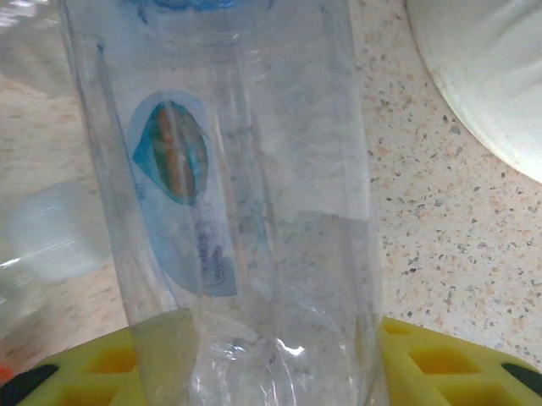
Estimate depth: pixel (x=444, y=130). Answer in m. approx. 0.154 metres
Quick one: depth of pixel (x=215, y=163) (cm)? approx. 14.1 centimetres
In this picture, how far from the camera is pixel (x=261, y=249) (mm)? approx. 146 millimetres
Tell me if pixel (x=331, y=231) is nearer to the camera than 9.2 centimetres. no
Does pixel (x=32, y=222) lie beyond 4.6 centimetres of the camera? yes
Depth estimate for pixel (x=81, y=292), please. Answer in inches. approx. 5.7 inches
